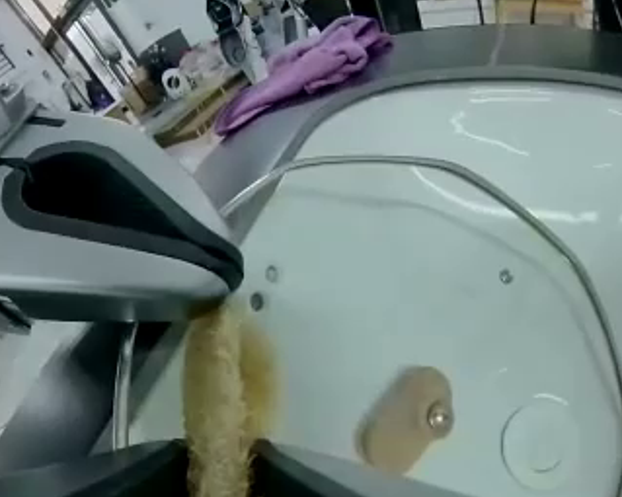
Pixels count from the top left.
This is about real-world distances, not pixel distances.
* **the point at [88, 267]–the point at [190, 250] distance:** 3 cm.
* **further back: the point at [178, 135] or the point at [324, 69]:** The point at [178, 135].
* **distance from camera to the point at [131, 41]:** 427 cm.
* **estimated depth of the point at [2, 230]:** 6 cm.
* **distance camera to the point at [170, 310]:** 9 cm.
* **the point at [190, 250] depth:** 9 cm.
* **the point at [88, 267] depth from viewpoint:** 7 cm.
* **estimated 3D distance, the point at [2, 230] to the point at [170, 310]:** 6 cm.
